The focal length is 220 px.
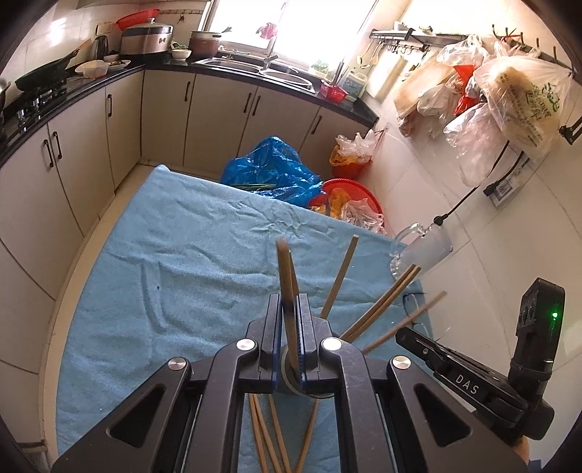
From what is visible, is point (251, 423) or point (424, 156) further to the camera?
point (424, 156)

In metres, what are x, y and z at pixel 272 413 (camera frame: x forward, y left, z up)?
(0.235, 0.022, -0.229)

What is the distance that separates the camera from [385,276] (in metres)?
0.48

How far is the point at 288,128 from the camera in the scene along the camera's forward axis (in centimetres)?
118.4

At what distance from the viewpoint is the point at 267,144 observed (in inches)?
31.16

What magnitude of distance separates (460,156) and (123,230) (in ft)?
2.66

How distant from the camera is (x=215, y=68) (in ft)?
2.89

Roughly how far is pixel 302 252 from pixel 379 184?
0.77 meters

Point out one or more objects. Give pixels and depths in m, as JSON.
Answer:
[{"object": "dark holder cup", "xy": [291, 378], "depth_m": 0.201}, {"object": "red basket", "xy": [346, 193], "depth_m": 0.901}, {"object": "blue bag", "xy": [269, 171], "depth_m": 0.774}, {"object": "wooden chopstick", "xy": [286, 277], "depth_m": 0.123}]

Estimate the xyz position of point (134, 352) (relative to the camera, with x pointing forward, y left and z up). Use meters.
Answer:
(0.215, 0.204, -0.145)

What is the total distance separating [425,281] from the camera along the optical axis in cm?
63.8

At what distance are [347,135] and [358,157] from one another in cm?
25.8

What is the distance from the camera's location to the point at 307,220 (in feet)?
1.60

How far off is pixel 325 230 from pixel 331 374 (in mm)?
435

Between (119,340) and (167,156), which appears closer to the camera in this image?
(119,340)

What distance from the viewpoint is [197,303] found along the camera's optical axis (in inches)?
11.66

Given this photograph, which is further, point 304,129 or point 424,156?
point 304,129

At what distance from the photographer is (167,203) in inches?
14.78
